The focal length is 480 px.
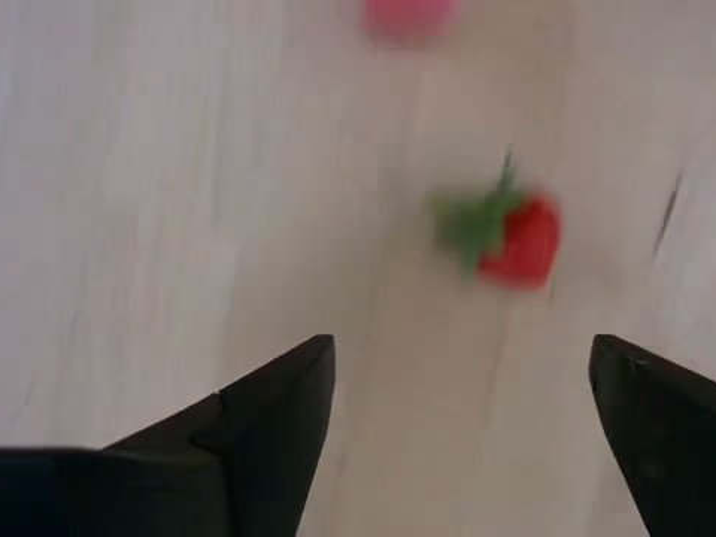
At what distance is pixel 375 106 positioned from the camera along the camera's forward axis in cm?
16.3

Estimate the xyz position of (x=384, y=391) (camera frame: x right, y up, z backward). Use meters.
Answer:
(0.009, -0.042, -0.165)

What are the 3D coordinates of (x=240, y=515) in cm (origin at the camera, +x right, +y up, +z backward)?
(-1.7, -3.6, -7.1)

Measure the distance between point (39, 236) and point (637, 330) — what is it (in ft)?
0.672

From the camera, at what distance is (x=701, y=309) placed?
0.555 feet

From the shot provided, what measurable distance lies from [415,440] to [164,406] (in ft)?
0.276

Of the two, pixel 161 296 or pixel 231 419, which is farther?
pixel 161 296

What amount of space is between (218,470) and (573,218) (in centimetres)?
14.6

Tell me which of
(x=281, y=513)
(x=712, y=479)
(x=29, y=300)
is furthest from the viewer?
(x=29, y=300)

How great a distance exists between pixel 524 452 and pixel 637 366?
0.102m

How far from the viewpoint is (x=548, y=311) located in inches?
6.57

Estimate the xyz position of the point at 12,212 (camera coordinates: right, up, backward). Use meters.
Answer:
(-0.106, 0.017, -0.160)

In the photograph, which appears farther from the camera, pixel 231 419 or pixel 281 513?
pixel 281 513

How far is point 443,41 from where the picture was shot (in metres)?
0.163

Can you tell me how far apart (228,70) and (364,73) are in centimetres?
4.4

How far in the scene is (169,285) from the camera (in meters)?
0.162

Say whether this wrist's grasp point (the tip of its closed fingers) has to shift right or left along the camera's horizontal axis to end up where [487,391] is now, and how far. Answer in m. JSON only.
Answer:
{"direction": "right", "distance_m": 0.025}

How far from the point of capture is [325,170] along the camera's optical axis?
0.163 metres

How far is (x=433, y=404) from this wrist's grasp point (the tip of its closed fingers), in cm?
6.5

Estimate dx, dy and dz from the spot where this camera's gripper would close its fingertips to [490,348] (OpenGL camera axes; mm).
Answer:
(26, -8, -59)

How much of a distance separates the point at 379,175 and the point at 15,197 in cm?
11.3

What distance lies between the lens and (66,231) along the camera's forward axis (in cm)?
16.0

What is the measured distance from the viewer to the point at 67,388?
162 millimetres

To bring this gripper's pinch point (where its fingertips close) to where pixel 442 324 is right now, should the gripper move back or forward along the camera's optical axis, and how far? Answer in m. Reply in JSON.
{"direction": "forward", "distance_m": 0.058}

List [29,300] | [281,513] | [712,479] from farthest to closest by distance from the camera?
[29,300] → [281,513] → [712,479]

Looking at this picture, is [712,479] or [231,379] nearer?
[712,479]

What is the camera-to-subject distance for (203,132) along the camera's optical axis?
0.161 m
